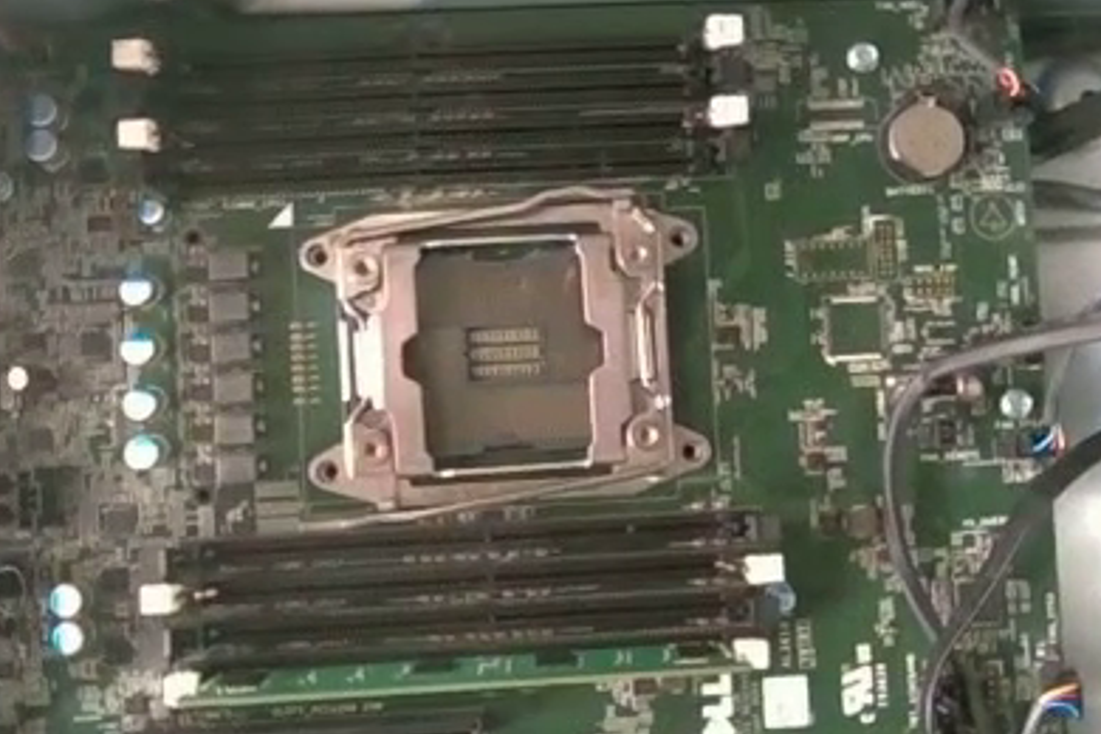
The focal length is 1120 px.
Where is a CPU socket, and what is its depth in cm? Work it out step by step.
Position in the image: (506, 354)
Edge pixels: (344, 360), (668, 339)
Size in the image = sqrt((668 - 344)^2 + (360 - 339)^2) = 325 px
Actual size ≈ 8.4 cm
Depth = focal length * actual size / size in the image = 1120 * 8.4 / 325 = 28.9 cm
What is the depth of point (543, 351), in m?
0.29
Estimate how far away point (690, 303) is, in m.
0.29
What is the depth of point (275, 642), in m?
0.28
